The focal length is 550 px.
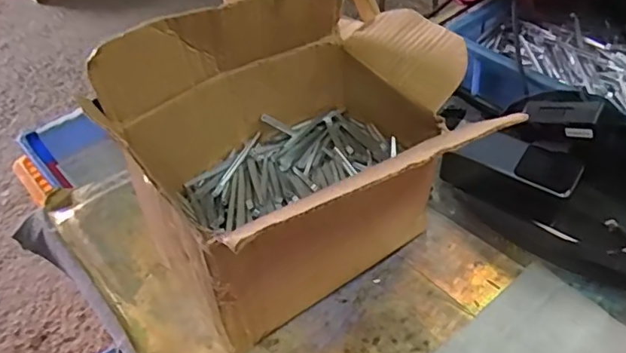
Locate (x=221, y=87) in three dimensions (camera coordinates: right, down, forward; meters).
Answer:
(-0.078, -0.075, 0.480)

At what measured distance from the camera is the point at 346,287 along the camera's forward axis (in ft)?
1.631

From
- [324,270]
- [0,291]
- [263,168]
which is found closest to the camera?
[324,270]

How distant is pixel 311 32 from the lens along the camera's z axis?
48.7 centimetres

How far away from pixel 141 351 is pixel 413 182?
262 millimetres

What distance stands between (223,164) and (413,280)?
0.201m

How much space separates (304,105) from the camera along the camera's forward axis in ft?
1.794

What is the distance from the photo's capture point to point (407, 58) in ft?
1.489

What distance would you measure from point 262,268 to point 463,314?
0.630 feet

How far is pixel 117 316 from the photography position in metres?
0.490

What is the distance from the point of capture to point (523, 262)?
0.500m

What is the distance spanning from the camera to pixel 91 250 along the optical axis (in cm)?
55.0

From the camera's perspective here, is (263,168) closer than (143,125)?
No

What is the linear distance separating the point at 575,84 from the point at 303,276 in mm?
362

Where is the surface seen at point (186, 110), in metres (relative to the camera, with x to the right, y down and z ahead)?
(-0.104, -0.055, 0.471)

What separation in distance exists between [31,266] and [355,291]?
90.1 cm

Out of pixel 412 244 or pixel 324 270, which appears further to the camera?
pixel 412 244

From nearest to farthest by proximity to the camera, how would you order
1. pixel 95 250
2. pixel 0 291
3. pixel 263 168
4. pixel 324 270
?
pixel 324 270 < pixel 263 168 < pixel 95 250 < pixel 0 291

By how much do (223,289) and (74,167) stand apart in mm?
760

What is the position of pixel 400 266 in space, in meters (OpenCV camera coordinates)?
(0.082, 0.084, 0.512)

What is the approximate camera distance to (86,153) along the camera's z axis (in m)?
1.058

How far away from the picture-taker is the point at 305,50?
1.646 feet

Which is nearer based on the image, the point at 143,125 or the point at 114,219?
the point at 143,125
